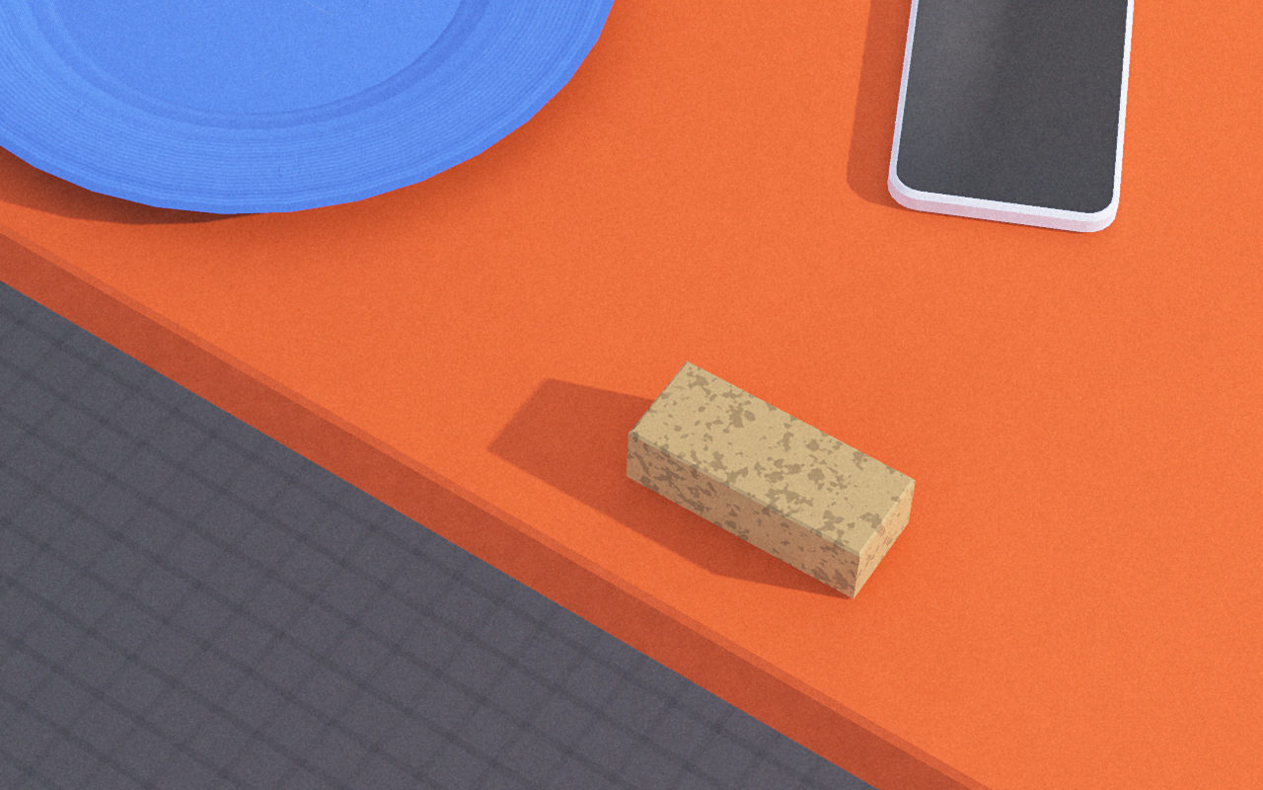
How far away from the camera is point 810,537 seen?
0.84 meters

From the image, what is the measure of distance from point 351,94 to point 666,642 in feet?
0.69

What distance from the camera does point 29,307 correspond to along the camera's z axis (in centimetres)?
207.0

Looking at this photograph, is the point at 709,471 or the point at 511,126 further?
the point at 511,126

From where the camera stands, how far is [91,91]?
945 millimetres

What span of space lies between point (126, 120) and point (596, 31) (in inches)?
5.80

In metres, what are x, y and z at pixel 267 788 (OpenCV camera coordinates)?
(-0.219, 0.237, 1.855)

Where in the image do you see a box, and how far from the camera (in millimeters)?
[770, 478], 847 millimeters

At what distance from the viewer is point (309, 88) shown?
95.4 centimetres

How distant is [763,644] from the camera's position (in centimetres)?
84.1

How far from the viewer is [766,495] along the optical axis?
0.84 meters

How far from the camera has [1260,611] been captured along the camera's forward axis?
0.85 m

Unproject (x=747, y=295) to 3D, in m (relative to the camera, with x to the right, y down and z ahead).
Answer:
(0.034, -0.029, 0.914)

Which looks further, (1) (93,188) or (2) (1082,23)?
(2) (1082,23)

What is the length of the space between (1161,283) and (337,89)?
25.9 centimetres

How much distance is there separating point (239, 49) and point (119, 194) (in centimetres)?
7.5

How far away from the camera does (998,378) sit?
0.90m

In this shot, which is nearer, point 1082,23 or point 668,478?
point 668,478
